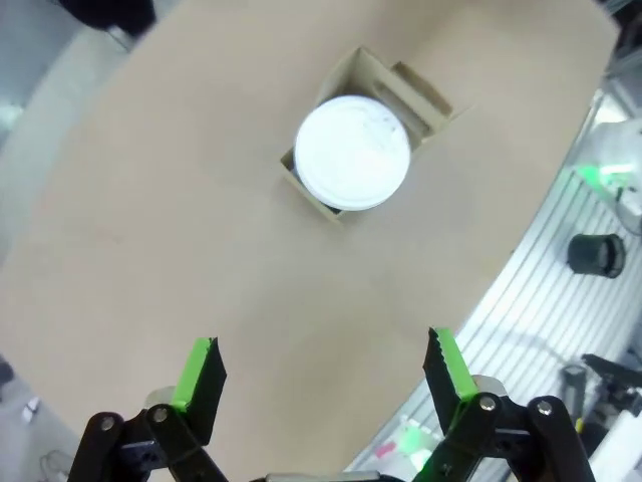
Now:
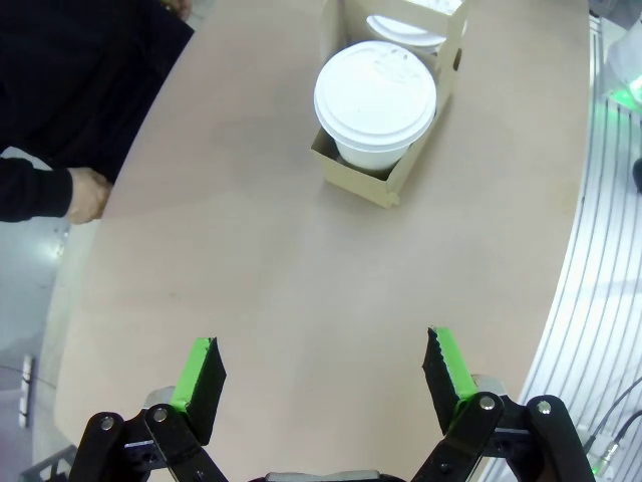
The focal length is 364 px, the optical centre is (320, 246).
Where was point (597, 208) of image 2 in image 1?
[523, 262]
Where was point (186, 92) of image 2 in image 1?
[177, 42]
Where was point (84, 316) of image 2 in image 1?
[31, 239]
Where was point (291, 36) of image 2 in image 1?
[298, 18]
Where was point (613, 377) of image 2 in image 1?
hidden
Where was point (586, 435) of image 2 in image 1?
hidden
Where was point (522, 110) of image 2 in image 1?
[485, 169]
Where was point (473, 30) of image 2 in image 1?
[474, 75]
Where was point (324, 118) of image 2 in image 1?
[300, 164]
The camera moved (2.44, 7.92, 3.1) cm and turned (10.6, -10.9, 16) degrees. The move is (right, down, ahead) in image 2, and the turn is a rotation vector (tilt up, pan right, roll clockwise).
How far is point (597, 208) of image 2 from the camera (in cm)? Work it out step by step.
Match in image 1: (523, 262)
Lens distortion: too large to triangulate
Depth by eye ≈ 48.4 cm
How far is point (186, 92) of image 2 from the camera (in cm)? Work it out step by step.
Match in image 1: (177, 42)
Lens distortion: too large to triangulate
Depth by eye ≈ 48.2 cm
